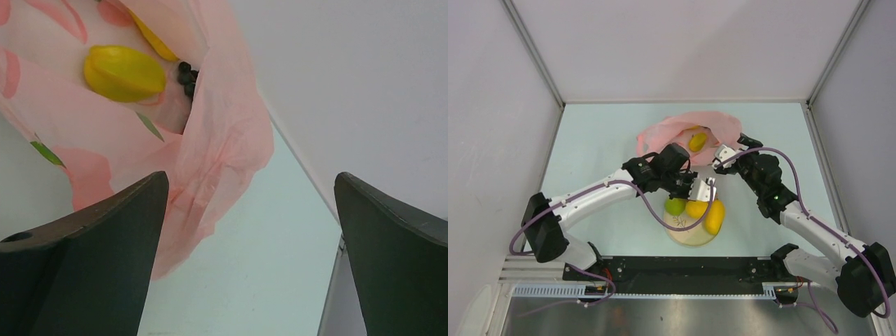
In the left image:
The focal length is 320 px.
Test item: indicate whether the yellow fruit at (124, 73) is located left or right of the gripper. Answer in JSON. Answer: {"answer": "left"}
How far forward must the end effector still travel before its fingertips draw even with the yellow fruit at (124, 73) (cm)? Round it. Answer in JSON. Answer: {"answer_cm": 19}
